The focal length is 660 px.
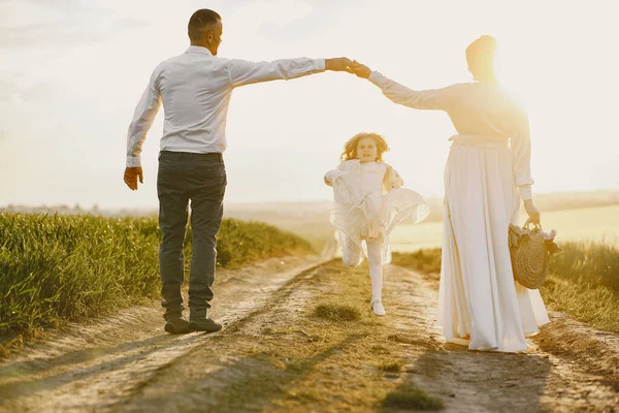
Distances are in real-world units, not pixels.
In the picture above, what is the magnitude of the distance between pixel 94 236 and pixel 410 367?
411 cm

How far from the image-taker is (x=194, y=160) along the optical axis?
538cm

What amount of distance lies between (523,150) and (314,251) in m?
19.7

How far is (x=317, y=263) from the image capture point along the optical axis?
47.2ft

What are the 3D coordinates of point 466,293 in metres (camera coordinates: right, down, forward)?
(1.32, 0.73, 5.54)

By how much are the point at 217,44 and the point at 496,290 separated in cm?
314

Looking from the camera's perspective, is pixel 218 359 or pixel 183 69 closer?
pixel 218 359

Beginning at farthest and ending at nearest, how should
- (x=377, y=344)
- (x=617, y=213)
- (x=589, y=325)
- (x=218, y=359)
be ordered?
(x=617, y=213) → (x=589, y=325) → (x=377, y=344) → (x=218, y=359)

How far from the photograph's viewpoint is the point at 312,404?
133 inches

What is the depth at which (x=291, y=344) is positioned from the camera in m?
4.90

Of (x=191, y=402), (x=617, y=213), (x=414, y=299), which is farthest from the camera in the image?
(x=617, y=213)

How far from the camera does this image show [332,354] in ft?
15.0

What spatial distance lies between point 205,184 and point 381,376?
2.22 m

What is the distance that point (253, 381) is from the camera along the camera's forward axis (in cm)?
371

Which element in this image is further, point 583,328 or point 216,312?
point 216,312

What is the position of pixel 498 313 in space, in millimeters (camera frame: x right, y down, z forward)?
(1573, 887, 5465)

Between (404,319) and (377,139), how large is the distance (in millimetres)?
2067

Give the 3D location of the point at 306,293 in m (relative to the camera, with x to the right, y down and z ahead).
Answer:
(-0.03, 1.09, 8.20)

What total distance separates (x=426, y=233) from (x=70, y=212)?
22.4 metres

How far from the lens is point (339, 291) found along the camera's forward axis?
8.69 metres

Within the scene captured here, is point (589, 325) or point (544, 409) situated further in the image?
point (589, 325)

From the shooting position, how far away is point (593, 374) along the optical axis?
458 centimetres

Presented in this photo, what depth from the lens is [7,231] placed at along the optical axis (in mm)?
6516
